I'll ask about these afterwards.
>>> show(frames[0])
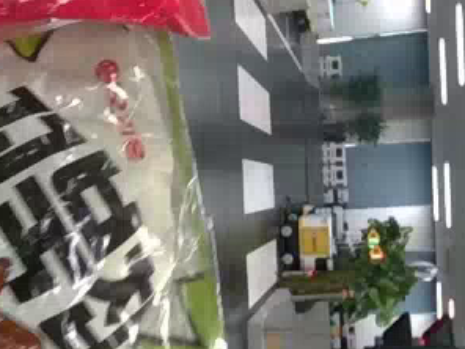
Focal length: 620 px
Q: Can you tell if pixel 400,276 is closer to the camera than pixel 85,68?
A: no
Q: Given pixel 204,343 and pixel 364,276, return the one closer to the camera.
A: pixel 204,343
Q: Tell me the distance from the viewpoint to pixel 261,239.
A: 6494 millimeters
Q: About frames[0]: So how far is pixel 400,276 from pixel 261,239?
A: 1947 millimeters
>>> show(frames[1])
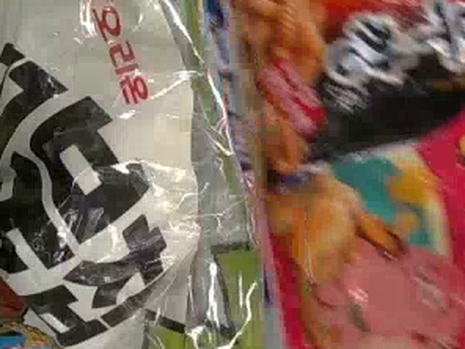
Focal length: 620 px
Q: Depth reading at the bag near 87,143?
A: 163 millimeters
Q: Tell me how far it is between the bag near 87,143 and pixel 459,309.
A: 223 millimeters
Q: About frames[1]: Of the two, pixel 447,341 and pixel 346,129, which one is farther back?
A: pixel 346,129
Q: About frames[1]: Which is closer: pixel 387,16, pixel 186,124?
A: pixel 186,124
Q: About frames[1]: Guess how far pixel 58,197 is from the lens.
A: 161 millimeters
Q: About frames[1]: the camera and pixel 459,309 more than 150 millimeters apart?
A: yes
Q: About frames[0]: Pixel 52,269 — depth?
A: 219 millimeters
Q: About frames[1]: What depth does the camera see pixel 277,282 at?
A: 375 millimeters
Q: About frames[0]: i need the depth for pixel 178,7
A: 238 millimeters
